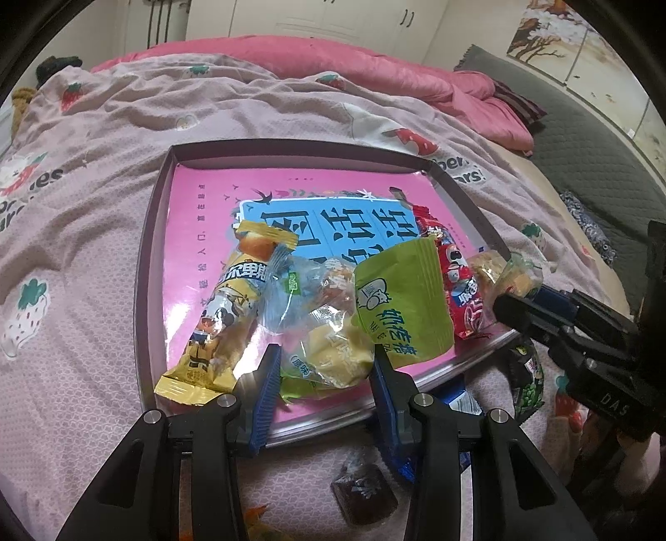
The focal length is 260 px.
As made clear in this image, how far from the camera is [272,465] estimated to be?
100 millimetres

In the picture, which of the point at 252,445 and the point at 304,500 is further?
the point at 304,500

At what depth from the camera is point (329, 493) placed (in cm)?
9.9

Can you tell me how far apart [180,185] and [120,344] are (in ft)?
0.440

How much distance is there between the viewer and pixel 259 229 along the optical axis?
14.9 cm

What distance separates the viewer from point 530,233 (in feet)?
0.972

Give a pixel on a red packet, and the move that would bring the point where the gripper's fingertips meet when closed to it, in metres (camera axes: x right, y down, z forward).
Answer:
(456,275), offset (0.093, -0.042, 0.038)

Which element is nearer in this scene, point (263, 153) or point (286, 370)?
point (286, 370)

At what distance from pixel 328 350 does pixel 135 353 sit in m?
0.083

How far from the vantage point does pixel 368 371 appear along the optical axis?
10.2 cm

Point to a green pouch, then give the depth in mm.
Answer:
(400,300), 96 mm

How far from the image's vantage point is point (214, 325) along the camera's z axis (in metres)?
0.103

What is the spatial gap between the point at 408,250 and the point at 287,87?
0.443m

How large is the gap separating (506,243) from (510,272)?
0.624 ft

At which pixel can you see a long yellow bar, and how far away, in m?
(227, 308), 0.109 m

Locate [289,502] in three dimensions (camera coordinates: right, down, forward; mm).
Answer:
(-19, 107, 91)

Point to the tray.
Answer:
(144,271)

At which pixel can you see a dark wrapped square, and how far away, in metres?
[364,493], 0.087 metres

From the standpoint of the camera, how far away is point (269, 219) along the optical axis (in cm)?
18.6

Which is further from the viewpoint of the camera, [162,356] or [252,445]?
[162,356]

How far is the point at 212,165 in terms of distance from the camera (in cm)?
19.6

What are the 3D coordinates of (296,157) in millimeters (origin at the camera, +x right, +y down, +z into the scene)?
(-30, -124, 228)
